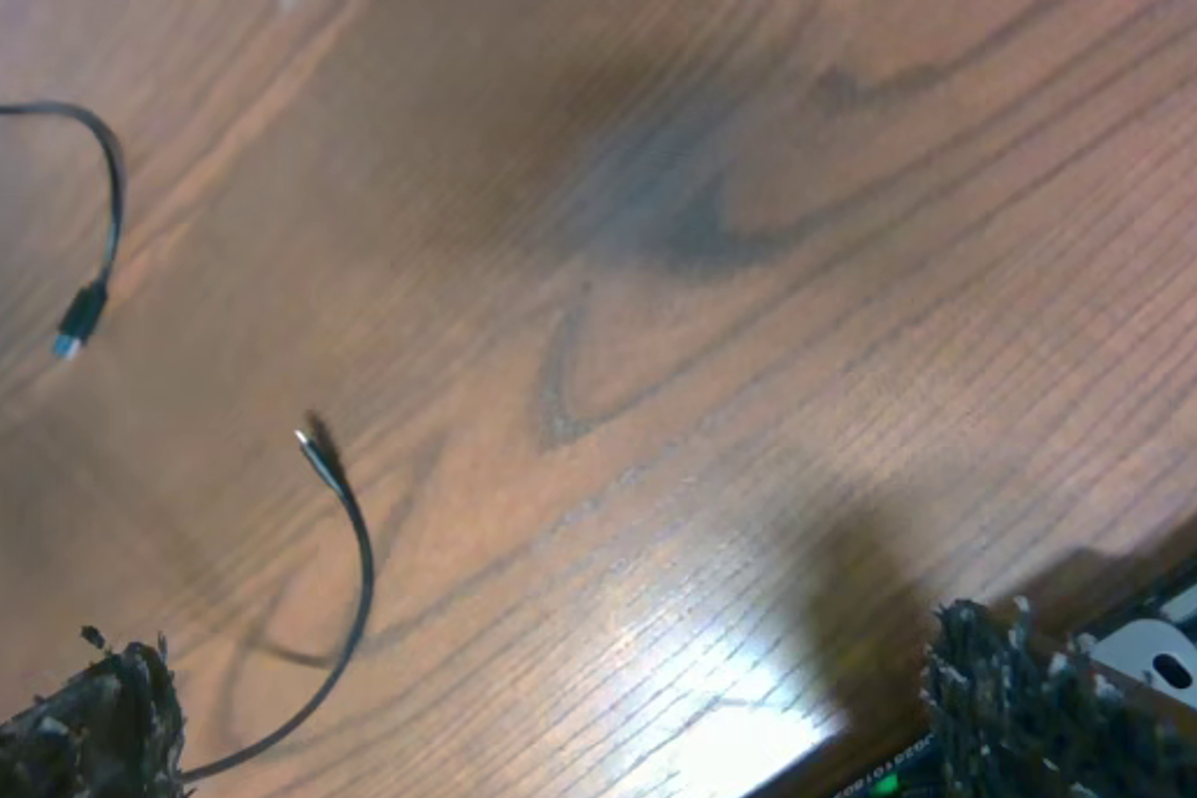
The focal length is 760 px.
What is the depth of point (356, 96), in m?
0.36
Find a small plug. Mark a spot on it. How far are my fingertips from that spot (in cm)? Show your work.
Where the fingertips would meet: at (530, 692), depth ≈ 9.5 cm
Small plug: at (77, 326), depth ≈ 41.9 cm
Forward = object depth − fingertip depth = 41.9 − 9.5 = 32.4 cm
Right of the fingertips ≈ -25.4 cm
Down from the fingertips ≈ -8.4 cm
Total distance = √(forward² + right² + down²) = √(32.4² + (-25.4)² + (-8.4)²) = 42.0 cm
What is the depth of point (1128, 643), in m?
0.23
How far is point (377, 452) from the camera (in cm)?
35.3
